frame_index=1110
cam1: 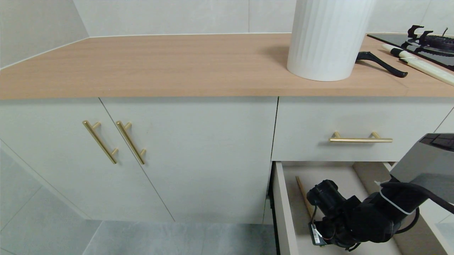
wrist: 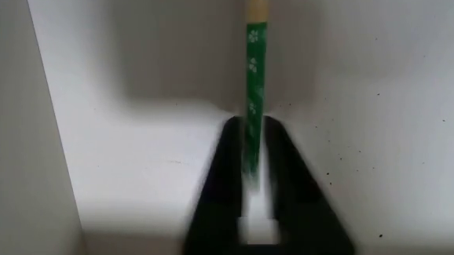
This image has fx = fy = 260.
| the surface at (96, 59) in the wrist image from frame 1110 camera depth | 14 centimetres. |
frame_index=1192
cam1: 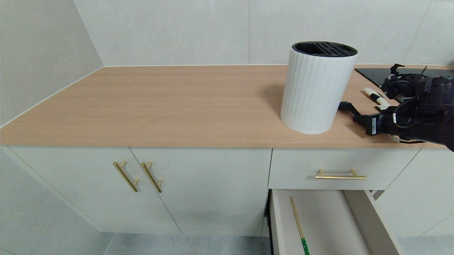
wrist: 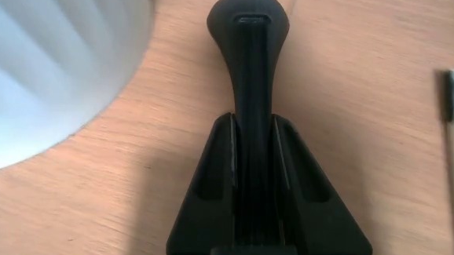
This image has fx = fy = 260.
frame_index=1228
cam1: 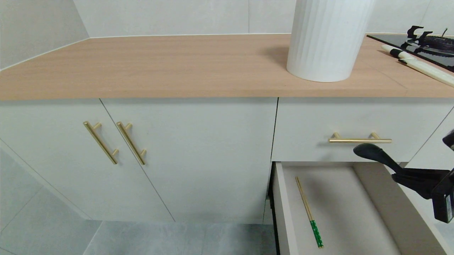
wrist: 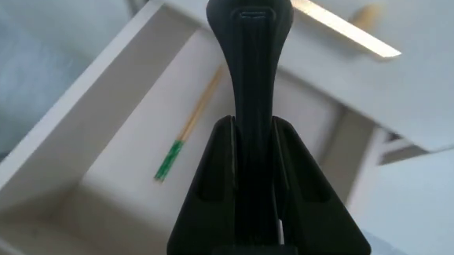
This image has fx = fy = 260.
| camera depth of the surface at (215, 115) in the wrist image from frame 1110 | 15 centimetres. |
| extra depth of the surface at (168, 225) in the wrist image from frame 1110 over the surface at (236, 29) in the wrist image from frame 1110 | 6 centimetres. |
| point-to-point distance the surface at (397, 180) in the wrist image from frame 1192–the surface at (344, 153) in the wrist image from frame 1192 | 3 centimetres. |
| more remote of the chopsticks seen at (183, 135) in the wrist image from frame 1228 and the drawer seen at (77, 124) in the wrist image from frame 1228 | The chopsticks. |
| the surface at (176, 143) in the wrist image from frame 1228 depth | 44 centimetres. |
